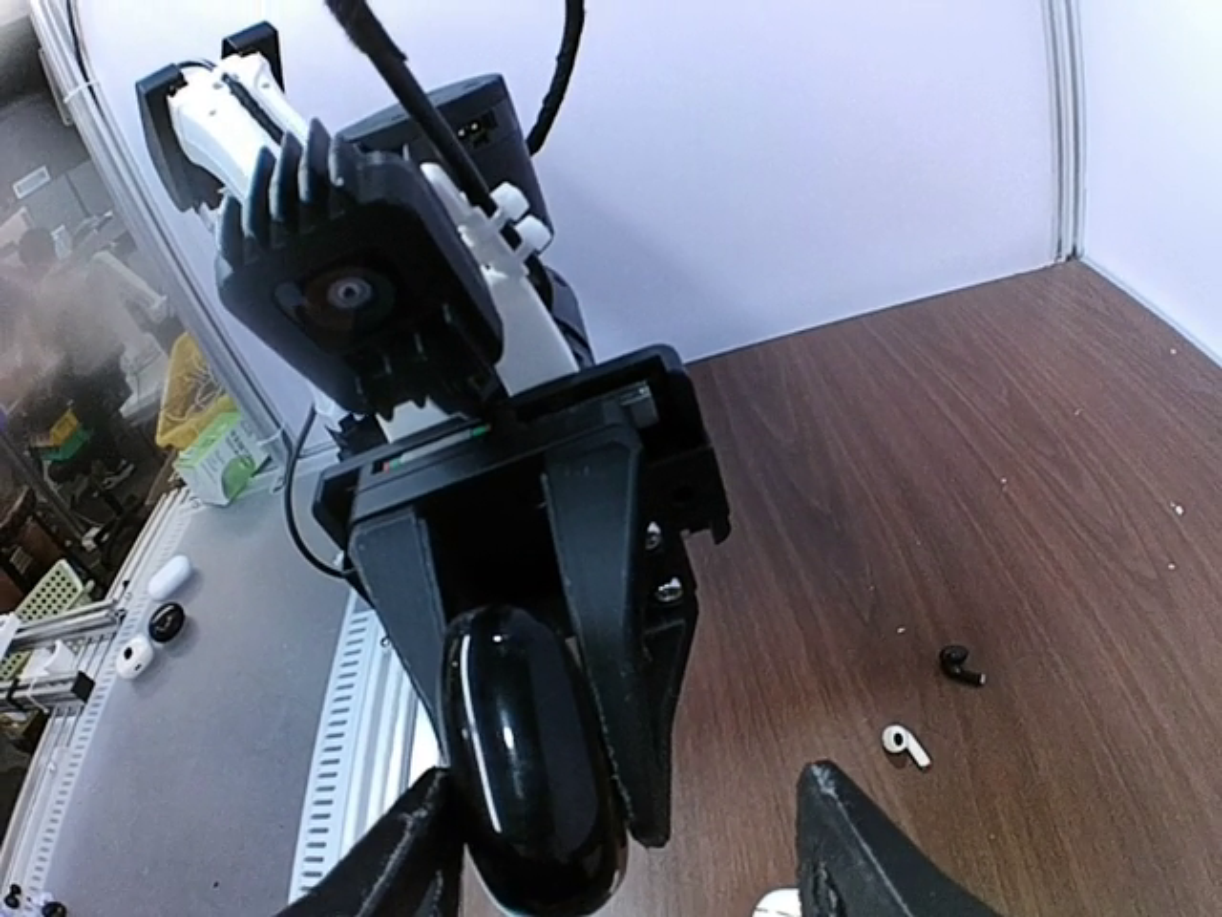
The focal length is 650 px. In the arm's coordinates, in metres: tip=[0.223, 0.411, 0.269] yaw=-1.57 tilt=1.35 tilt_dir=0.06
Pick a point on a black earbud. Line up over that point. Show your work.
Black earbud: pixel (951, 658)
Where the gripper would land: (630, 801)
Offset right in the image ≈ 0.131 m
Offset up in the image ≈ 0.153 m
Image right, in the arm's axes = (cos(yaw), sin(yaw)) = (cos(-1.57), sin(-1.57)) = (0.001, -1.000)
Image up, in the arm's axes = (-sin(yaw), cos(yaw)) = (1.000, 0.001)
Move = offset right × image right + offset up × image up = 0.131 × (0.001, -1.000) + 0.153 × (1.000, 0.001) = (0.153, -0.131) m
Goal = tip + move = (0.223, 0.411) + (0.153, -0.131) = (0.376, 0.280) m
Distance to move = √(0.153² + (-0.131)²) = 0.201 m
Lined up already (within 0.02 m)? 0.201 ≥ 0.02, so no
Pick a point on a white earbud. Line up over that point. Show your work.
White earbud: pixel (898, 740)
Where the gripper would land: (630, 801)
Offset right in the image ≈ 0.088 m
Offset up in the image ≈ 0.115 m
Image right, in the arm's axes = (cos(yaw), sin(yaw)) = (cos(-1.57), sin(-1.57)) = (0.001, -1.000)
Image up, in the arm's axes = (-sin(yaw), cos(yaw)) = (1.000, 0.001)
Move = offset right × image right + offset up × image up = 0.088 × (0.001, -1.000) + 0.115 × (1.000, 0.001) = (0.115, -0.088) m
Goal = tip + move = (0.223, 0.411) + (0.115, -0.088) = (0.338, 0.323) m
Distance to move = √(0.115² + (-0.088)²) = 0.145 m
Lined up already (within 0.02 m)? 0.145 ≥ 0.02, so no
